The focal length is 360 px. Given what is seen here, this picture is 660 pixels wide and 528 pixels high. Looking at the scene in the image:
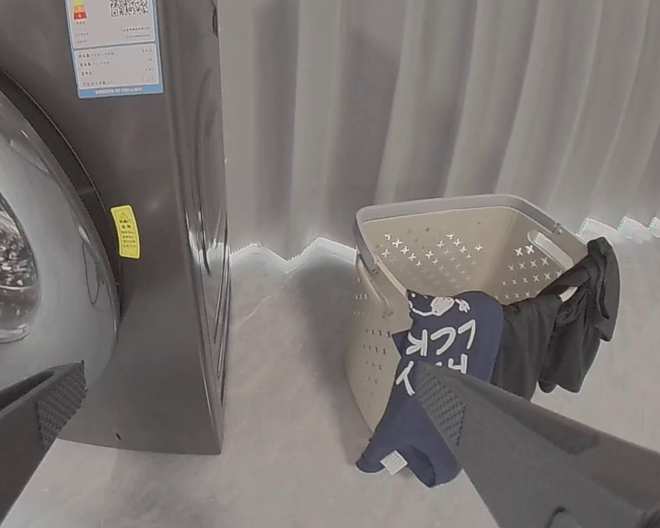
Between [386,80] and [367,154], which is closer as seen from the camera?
[386,80]

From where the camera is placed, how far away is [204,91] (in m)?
0.34

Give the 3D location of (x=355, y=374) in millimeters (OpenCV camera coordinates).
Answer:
(52, 213, 715)

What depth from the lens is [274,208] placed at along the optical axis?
3.120ft

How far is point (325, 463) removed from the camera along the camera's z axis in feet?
2.05

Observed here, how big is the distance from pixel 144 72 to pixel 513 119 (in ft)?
3.21

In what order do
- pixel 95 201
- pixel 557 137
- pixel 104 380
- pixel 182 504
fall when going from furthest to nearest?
pixel 557 137, pixel 182 504, pixel 104 380, pixel 95 201

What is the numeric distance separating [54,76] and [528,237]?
30.98 inches

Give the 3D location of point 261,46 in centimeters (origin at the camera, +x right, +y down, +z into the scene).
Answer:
(-13.8, -48.5, 70.8)

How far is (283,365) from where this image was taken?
2.551 ft

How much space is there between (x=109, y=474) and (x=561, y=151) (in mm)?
1347

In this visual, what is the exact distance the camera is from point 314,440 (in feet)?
2.16

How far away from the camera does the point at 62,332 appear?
0.30 metres

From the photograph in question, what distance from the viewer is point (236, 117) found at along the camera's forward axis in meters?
0.79

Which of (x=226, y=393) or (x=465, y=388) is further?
(x=226, y=393)

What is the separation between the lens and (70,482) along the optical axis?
49.2 cm

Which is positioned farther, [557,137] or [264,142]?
[557,137]

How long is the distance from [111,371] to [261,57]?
0.70m

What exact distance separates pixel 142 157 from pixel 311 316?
27.40 inches

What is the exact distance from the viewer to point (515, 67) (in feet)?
2.75

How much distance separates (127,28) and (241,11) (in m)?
0.61

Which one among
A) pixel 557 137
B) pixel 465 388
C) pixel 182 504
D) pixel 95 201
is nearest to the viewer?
pixel 465 388

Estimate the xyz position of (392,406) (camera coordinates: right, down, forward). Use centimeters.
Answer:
(8.7, 19.1, 49.3)
